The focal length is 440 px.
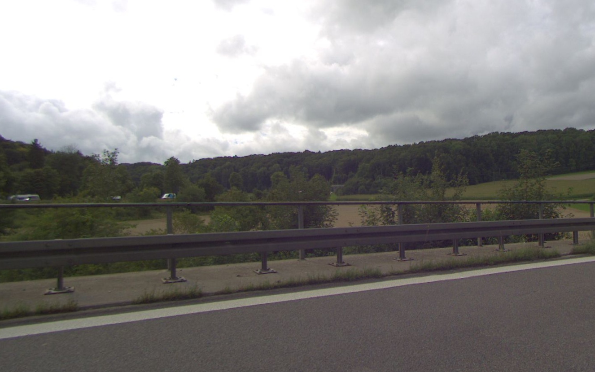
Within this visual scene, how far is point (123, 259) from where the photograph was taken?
19.1 ft

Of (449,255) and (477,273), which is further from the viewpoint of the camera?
(449,255)

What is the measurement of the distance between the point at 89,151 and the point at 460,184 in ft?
88.5

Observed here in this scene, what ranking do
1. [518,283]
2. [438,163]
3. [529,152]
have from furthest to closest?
[438,163] > [529,152] > [518,283]

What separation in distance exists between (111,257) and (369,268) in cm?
353

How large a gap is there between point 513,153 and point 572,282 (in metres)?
9.82

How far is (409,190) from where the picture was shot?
13732 millimetres

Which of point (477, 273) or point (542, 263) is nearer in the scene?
point (477, 273)

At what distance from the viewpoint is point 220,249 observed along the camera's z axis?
6.27 m

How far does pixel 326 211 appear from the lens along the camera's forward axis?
1817cm

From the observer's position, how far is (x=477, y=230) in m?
8.34

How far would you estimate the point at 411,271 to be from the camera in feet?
22.6

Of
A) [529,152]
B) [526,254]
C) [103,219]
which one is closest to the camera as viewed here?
[526,254]

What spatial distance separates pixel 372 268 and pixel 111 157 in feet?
97.8

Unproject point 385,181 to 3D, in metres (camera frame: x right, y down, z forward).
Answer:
(3.07, -0.16, 15.11)

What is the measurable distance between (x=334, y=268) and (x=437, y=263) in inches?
70.3

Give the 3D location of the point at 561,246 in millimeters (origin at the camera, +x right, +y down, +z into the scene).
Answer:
(5711, 1263, 9017)

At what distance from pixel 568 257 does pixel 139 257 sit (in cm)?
751

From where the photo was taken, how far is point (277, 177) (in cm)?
1932

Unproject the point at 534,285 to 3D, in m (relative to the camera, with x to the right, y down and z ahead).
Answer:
(3.35, 1.35, 5.94)

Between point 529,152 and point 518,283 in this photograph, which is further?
point 529,152

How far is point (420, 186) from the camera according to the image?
54.4 feet

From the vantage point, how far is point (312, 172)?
1904 centimetres
